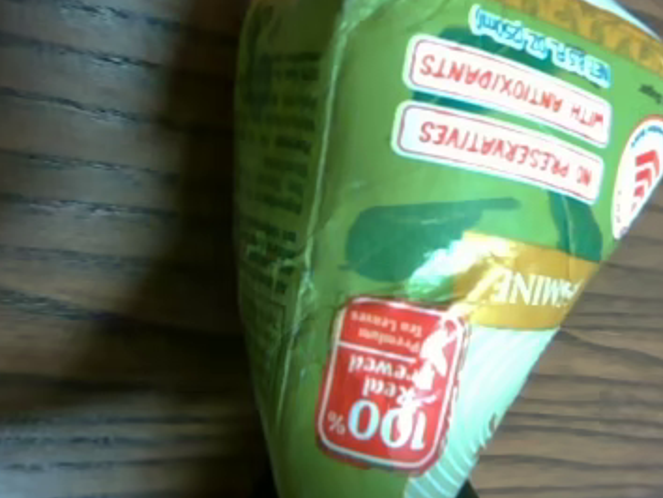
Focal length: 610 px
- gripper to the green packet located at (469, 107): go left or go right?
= right
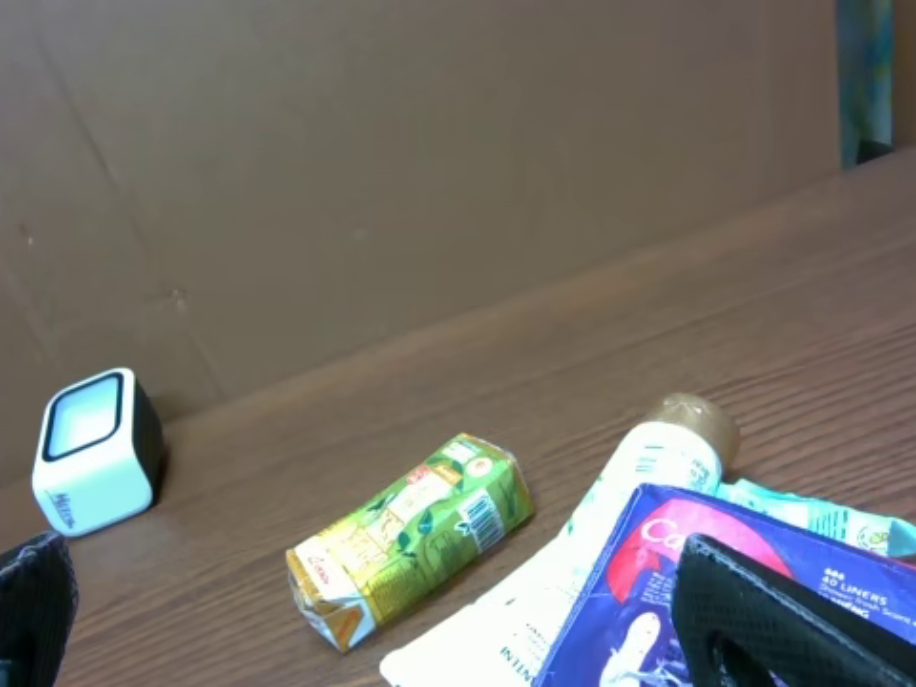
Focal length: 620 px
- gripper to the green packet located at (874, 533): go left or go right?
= right
